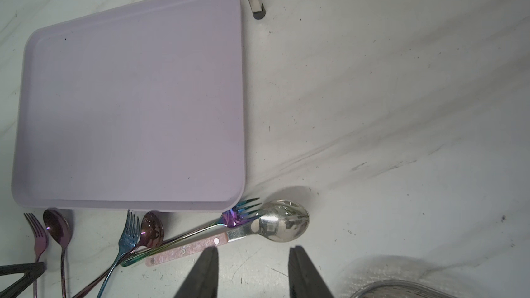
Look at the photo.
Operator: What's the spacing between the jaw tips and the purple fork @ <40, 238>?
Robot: It's 38.6 cm.
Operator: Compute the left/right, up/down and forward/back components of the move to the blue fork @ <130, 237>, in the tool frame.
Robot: The hand-frame displacement from the fingertips to the blue fork @ <130, 237> is 16.2 cm to the left, 13.6 cm down and 12.2 cm forward.
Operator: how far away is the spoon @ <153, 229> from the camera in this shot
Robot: Its depth is about 25.5 cm.
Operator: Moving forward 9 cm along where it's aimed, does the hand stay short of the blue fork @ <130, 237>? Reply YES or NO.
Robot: YES
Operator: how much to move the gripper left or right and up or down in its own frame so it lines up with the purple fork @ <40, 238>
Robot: Shift 31.4 cm to the left and 17.0 cm down.
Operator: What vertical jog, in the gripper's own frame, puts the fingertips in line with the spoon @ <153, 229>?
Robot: For the arm to point straight at the spoon @ <153, 229>, its up/down shift in the tool frame is 11.9 cm down.
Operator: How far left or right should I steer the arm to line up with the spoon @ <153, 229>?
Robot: I'd say 12.6 cm to the left.
